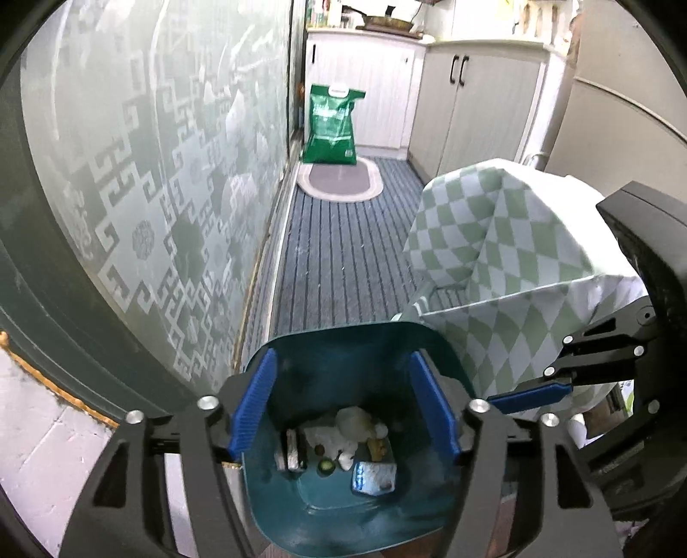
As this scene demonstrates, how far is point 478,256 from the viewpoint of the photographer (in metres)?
0.31

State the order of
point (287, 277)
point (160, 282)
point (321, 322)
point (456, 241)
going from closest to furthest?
1. point (160, 282)
2. point (456, 241)
3. point (321, 322)
4. point (287, 277)

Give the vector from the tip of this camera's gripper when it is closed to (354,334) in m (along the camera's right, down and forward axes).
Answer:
(0.015, 0.020, 0.153)

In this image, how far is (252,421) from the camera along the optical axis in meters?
0.08

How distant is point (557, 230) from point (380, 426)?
1.420ft

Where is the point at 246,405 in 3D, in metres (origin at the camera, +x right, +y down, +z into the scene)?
(-0.032, 0.041, 0.078)

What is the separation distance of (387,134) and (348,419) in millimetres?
1374

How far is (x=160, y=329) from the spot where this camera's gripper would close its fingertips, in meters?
0.15

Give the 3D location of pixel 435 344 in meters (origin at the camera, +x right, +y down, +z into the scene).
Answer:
(0.106, 0.068, 0.280)

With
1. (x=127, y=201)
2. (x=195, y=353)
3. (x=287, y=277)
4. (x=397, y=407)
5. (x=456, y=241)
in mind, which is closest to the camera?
(x=127, y=201)

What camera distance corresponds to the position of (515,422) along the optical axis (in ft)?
0.22

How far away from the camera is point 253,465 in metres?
0.20

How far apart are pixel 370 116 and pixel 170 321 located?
138.3 centimetres

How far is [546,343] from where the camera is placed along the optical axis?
15.7cm

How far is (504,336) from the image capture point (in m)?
0.21

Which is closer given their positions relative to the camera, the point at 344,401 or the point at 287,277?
the point at 344,401

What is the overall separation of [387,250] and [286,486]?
0.69 m

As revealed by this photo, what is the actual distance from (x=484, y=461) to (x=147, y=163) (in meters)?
0.24

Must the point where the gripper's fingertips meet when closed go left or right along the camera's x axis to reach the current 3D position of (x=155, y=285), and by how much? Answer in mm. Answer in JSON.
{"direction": "left", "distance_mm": 147}

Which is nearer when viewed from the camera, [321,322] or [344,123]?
[321,322]

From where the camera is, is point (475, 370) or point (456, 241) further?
point (456, 241)

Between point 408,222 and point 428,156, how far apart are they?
42.3cm

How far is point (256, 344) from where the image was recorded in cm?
47.0

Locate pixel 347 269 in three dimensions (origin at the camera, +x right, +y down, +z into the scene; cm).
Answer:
(1.8, -4.3, 74.2)

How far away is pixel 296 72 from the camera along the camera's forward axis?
100.2 centimetres

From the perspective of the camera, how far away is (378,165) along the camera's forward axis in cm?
127.2

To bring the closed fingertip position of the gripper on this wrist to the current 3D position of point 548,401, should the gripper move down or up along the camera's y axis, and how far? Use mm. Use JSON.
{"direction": "down", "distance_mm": 32}
